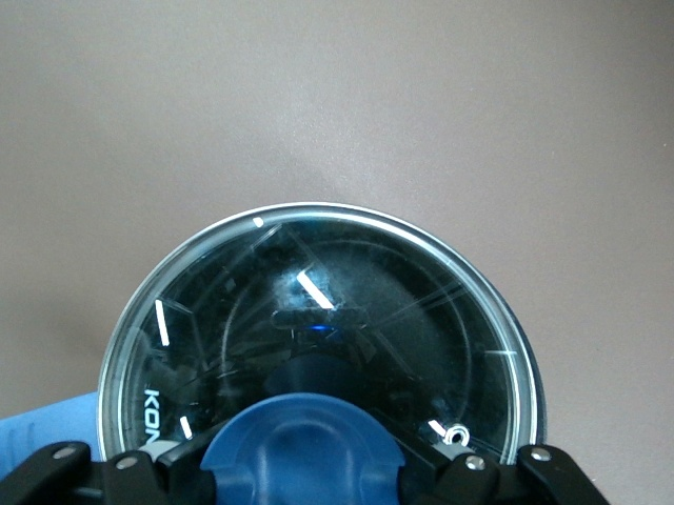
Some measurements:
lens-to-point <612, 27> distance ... 25 centimeters
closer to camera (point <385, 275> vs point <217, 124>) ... point <385, 275>
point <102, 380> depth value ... 16 centimeters
